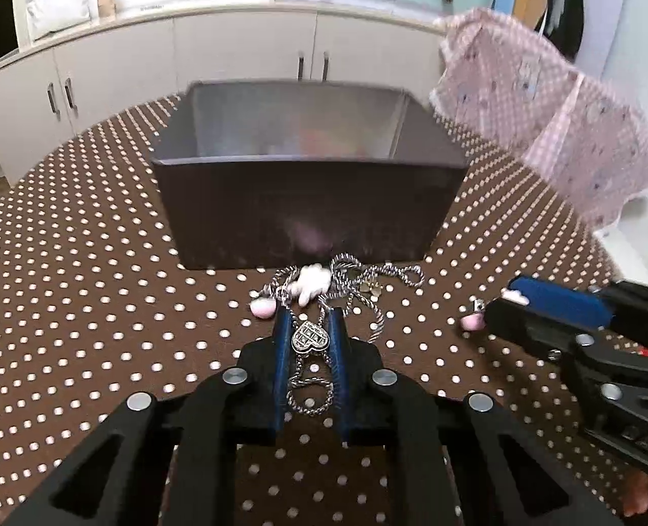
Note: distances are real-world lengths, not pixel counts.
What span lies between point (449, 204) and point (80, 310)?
0.195m

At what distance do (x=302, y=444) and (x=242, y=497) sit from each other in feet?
0.107

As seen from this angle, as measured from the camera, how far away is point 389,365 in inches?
5.33

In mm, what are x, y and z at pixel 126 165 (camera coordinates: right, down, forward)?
(-151, -72, 199)

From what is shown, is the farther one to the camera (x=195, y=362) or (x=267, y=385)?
(x=195, y=362)

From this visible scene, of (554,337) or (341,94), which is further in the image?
(341,94)

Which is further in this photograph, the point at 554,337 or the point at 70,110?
the point at 70,110

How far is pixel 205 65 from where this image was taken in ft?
2.147

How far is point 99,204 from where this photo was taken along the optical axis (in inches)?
6.81

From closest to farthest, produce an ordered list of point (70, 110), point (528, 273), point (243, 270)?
point (243, 270) → point (528, 273) → point (70, 110)

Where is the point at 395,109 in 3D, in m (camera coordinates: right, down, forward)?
(0.048, -0.101, 0.188)

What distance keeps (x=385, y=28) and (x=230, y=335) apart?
2.894 ft

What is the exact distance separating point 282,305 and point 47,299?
0.134 meters

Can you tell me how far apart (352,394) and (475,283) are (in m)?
0.127

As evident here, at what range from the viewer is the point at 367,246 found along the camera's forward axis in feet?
0.519

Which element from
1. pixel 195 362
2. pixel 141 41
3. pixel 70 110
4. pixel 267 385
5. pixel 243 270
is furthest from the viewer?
pixel 70 110

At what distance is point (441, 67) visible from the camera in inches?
31.02

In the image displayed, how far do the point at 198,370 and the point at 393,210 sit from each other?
0.112 m

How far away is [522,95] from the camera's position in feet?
1.905

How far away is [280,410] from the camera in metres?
0.073

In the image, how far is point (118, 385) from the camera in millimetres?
109

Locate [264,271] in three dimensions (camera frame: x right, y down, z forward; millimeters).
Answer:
(-30, 5, 159)

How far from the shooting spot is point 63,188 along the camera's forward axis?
0.176 metres
